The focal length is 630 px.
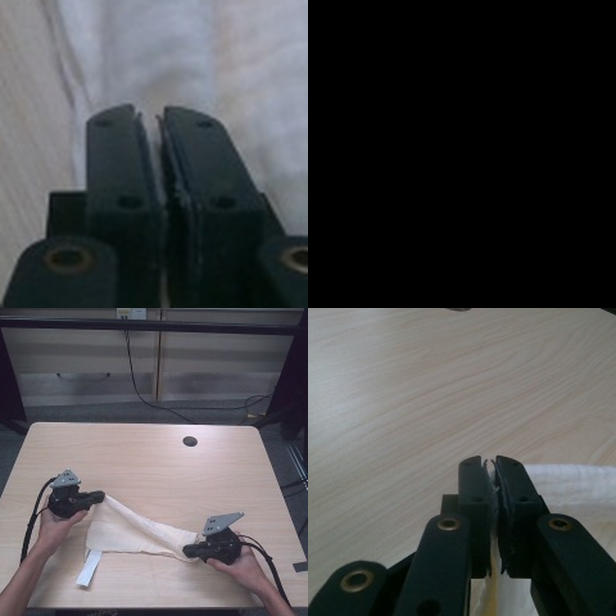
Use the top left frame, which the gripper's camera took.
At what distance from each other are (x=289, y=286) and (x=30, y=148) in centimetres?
7.7

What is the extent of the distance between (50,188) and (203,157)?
0.163ft

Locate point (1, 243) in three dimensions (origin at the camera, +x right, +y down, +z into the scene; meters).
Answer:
(-0.030, 0.018, 0.122)

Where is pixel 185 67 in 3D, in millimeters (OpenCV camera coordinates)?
(5, -15, 108)

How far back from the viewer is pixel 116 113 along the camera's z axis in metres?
0.099

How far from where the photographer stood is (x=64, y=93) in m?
0.134

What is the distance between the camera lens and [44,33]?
141mm

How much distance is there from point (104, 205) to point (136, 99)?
1.46 inches

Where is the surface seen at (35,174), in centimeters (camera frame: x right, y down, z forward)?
(-2.5, 0.4, 12.8)

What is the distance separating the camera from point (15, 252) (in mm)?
121

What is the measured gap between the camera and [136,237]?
76 mm

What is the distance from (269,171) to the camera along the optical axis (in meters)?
0.099

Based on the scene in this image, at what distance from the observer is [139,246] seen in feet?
0.251

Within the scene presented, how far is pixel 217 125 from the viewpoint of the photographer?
93 millimetres

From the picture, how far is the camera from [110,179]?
0.082 metres
